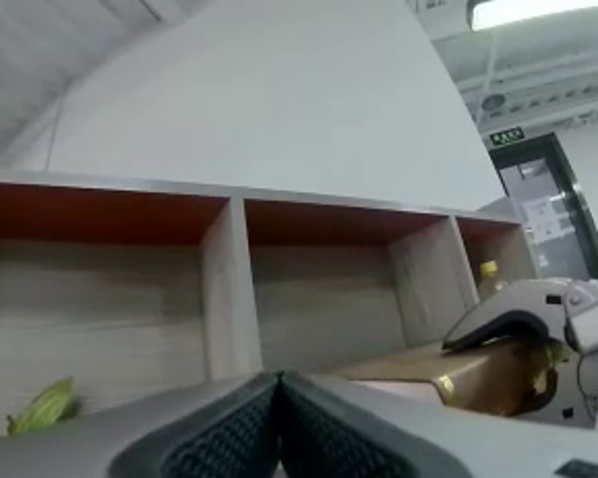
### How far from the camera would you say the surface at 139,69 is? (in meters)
1.338 m

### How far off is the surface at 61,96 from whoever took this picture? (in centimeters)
165.7 cm

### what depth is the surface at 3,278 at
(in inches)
9.4 in

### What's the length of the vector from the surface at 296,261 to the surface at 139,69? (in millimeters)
1509 mm

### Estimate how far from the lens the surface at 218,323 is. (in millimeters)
286 mm

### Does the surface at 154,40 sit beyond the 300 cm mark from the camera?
no

